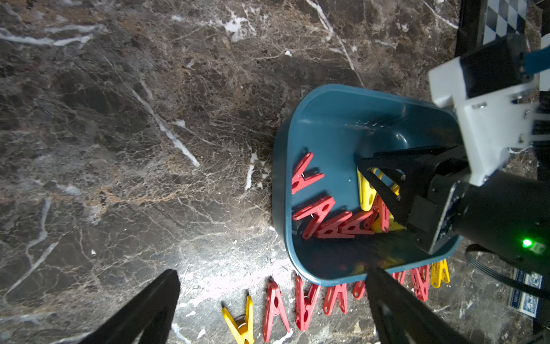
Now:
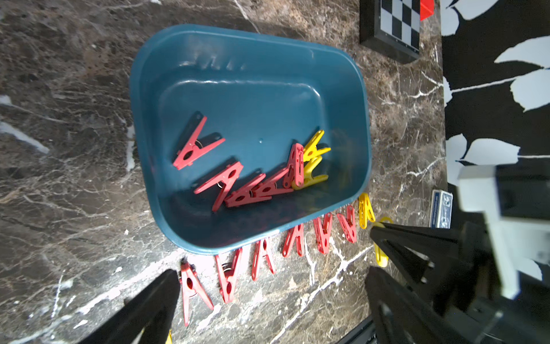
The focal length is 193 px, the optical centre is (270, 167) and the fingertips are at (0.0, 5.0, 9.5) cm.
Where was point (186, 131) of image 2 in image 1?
[296, 163]
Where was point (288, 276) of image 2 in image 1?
[354, 319]
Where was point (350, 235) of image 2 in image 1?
[421, 291]
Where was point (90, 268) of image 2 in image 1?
[206, 267]
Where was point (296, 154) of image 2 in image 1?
[382, 198]
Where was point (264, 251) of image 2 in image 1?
[340, 287]
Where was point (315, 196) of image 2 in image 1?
[395, 244]
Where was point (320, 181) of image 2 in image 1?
[398, 229]
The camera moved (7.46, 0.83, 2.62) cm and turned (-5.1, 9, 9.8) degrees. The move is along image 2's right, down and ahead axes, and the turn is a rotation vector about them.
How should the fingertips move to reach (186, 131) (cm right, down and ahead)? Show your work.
Same point in image 1: (296, 163)
Lens distortion: small
Corrected for the turn = (296, 163) rotated by (5.1, -9, -9.8) degrees = (263, 144)
Disparity in x = 263 - 186 = 77 px
Pixels from centre = 263 - 270 = -7 px
Depth = (focal length * move right - pixels from centre * move ahead) / disparity = (193 * 7.46 - (-7) * 2.62) / 77 = (1439.78 - (-18.34)) / 77 = 1458.12 / 77 = 18.9 cm
Right of the camera: about -8.3 cm
Down from the camera: about -3.2 cm
Offset = (right, down, depth) - fingertips = (-8.3, -3.2, 18.9) - (0.0, 5.0, 9.5) = (-8.3, -8.2, 9.4) cm
Between the fingers? no
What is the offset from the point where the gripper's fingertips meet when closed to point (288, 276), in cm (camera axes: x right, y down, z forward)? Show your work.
Same point in image 1: (354, 319)
Lens distortion: small
Corrected for the turn = (354, 319) rotated by (5.1, -9, -9.8) degrees = (336, 273)
Disparity in x = 336 - 288 = 48 px
Pixels from centre = 336 - 270 = 66 px
Depth = (focal length * move right - pixels from centre * move ahead) / disparity = (193 * 7.46 - 66 * 2.62) / 48 = (1439.78 - 172.92) / 48 = 1266.86 / 48 = 26.4 cm
Right of the camera: about 2.5 cm
Down from the camera: about 14.0 cm
Offset = (right, down, depth) - fingertips = (2.5, 14.0, 26.4) - (0.0, 5.0, 9.5) = (2.5, 9.0, 16.9) cm
Between the fingers? no
